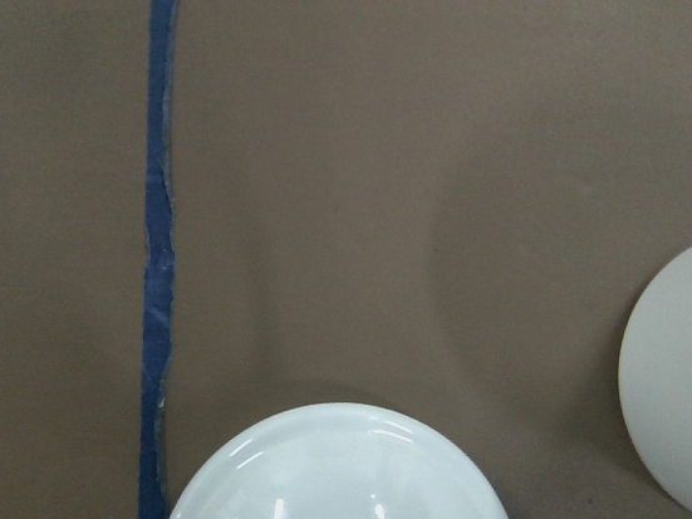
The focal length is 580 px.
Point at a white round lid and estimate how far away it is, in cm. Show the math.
Pixel: (333, 503)
Endpoints: (177, 503), (500, 503)
Apparent size = 500 - 177 = 323 px
True size ~ 9.5 cm
Distance = focal length * true size / apparent size = 580 * 9.5 / 323 = 17.1 cm
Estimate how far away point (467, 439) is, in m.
0.188
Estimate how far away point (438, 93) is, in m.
0.193
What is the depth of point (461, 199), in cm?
19.2
